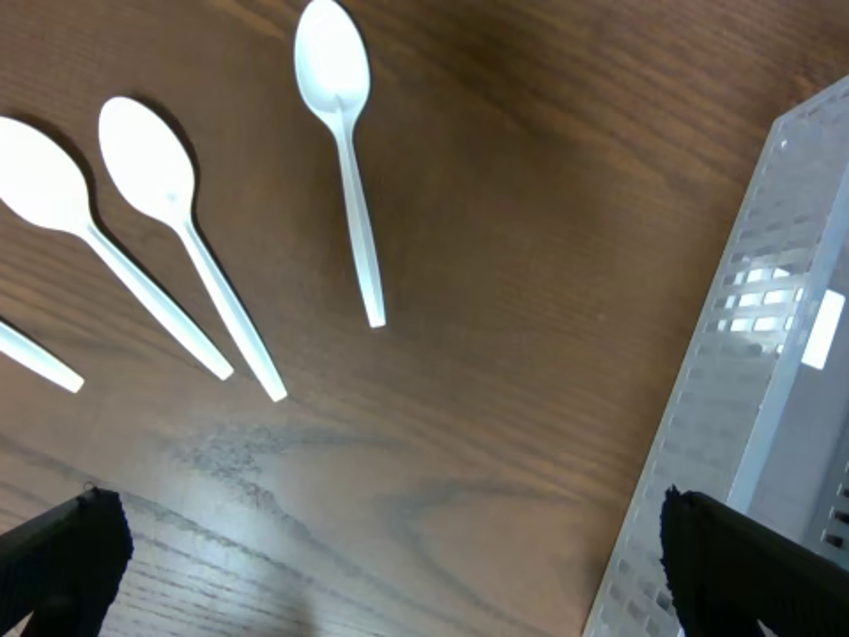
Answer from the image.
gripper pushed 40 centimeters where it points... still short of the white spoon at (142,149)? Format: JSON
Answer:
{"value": false}
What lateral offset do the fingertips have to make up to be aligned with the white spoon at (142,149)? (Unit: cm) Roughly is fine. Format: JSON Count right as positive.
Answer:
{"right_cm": -12}
